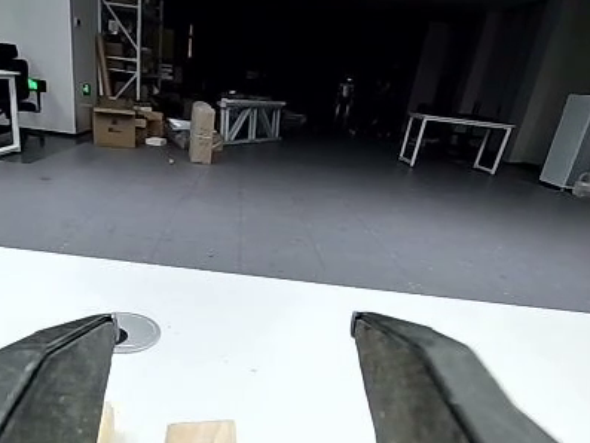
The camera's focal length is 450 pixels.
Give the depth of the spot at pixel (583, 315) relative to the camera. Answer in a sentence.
It's about 48.4 cm away.
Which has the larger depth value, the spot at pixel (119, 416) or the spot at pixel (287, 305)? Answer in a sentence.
The spot at pixel (287, 305) is more distant.
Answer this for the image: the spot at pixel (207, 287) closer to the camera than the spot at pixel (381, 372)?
no
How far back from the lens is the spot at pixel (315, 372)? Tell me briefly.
31.0 cm, roughly.
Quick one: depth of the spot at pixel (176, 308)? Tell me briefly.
36.3 cm, roughly.
